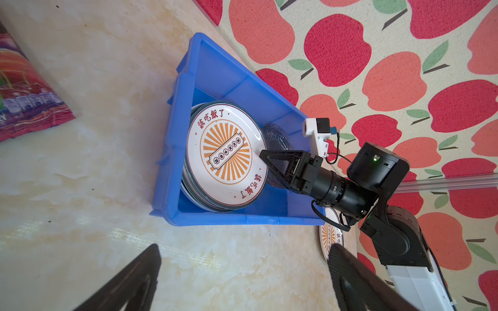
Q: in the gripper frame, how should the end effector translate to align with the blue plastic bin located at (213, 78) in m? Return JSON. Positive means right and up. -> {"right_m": -0.054, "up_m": 0.058}
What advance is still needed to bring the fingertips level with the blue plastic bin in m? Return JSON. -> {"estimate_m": 0.278}
